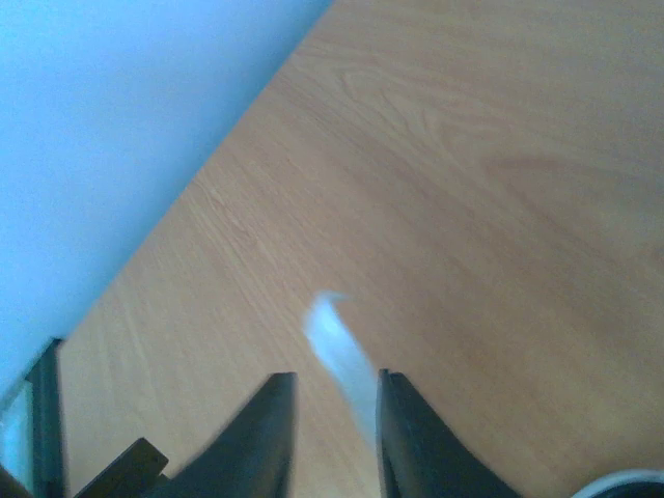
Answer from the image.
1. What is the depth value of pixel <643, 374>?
18.4 cm.
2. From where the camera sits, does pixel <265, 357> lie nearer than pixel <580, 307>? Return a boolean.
False
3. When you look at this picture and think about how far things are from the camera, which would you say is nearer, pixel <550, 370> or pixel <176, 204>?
Pixel <550, 370>.
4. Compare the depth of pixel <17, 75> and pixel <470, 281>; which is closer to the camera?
Pixel <470, 281>.
